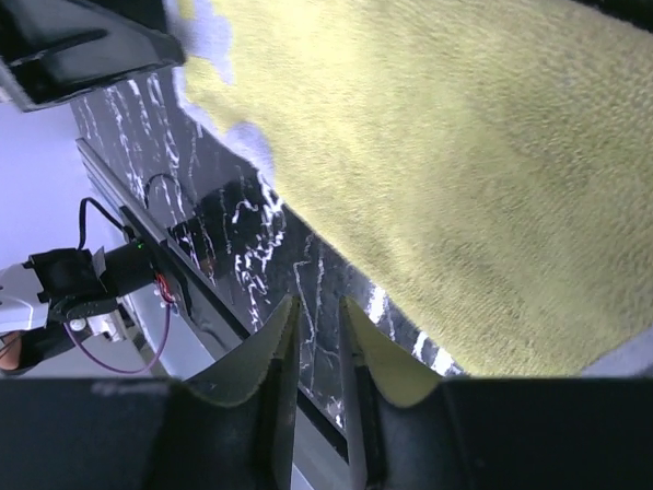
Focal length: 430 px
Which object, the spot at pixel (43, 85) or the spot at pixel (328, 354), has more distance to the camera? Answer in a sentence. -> From the camera's viewpoint, the farther of the spot at pixel (43, 85) and the spot at pixel (328, 354) is the spot at pixel (328, 354).
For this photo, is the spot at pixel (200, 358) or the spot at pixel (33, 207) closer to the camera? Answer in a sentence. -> Between the spot at pixel (200, 358) and the spot at pixel (33, 207), the lens is nearest to the spot at pixel (200, 358).
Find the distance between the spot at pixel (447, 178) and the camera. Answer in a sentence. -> Measured from the camera, the spot at pixel (447, 178) is 14.0 centimetres away.
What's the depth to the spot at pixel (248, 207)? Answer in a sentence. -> The image puts the spot at pixel (248, 207) at a depth of 30.2 centimetres.
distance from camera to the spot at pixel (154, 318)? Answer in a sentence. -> The distance between the lens and the spot at pixel (154, 318) is 82.6 centimetres.
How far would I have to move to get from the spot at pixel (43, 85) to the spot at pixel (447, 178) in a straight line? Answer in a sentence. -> As the crow flies, the spot at pixel (43, 85) to the spot at pixel (447, 178) is 20.7 centimetres.
